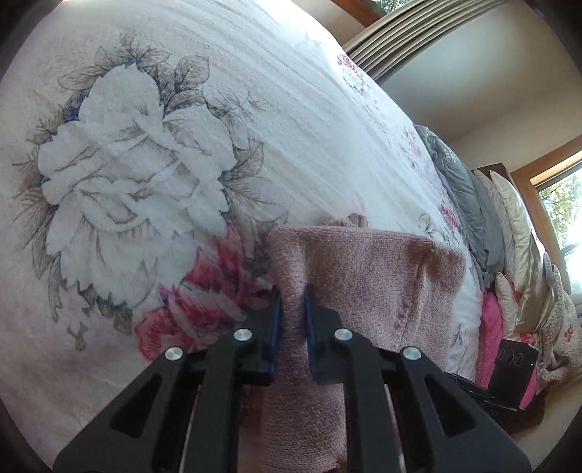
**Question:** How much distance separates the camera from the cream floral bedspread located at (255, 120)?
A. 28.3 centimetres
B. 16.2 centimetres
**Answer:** B

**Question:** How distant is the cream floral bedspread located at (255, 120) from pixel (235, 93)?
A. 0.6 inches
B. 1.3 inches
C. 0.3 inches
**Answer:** B

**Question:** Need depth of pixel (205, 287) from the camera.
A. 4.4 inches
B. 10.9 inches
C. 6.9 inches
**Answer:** A

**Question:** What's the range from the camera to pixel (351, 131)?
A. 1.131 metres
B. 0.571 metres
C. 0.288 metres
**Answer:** C

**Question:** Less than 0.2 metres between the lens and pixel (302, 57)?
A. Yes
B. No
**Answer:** B

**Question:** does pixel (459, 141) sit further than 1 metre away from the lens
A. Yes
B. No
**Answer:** A

